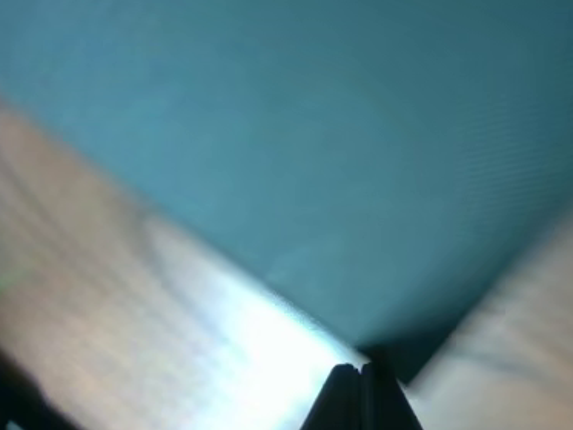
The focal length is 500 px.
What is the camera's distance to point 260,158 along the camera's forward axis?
196 mm

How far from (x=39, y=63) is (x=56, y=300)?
0.128 metres

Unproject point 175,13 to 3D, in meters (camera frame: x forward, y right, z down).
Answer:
(0.198, -0.041, -0.078)

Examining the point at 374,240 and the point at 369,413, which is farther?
the point at 374,240

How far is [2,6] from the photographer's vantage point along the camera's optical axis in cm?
24.9

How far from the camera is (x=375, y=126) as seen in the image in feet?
0.552

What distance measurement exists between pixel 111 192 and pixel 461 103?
0.555ft

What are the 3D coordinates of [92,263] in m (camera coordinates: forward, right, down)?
(0.270, -0.098, 0.025)

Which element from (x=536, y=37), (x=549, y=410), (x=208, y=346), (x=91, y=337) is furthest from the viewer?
(x=91, y=337)

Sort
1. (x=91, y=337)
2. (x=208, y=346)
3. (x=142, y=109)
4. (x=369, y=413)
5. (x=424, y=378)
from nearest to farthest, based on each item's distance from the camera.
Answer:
(x=369, y=413) < (x=424, y=378) < (x=142, y=109) < (x=208, y=346) < (x=91, y=337)

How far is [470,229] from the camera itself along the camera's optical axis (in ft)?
0.528

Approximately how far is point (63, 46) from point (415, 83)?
16.3 centimetres

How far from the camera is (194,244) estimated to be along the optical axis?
0.756ft

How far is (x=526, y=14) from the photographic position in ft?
0.439

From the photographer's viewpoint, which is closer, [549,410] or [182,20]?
[549,410]

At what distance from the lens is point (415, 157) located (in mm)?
164

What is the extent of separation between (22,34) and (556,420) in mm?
280

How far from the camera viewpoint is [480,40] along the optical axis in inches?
5.60

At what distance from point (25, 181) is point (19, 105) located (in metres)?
0.040

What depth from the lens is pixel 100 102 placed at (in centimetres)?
23.2

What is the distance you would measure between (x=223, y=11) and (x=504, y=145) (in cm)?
11.2

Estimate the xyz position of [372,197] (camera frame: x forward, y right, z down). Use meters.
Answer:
(0.176, 0.031, -0.006)

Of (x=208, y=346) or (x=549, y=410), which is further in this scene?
(x=208, y=346)
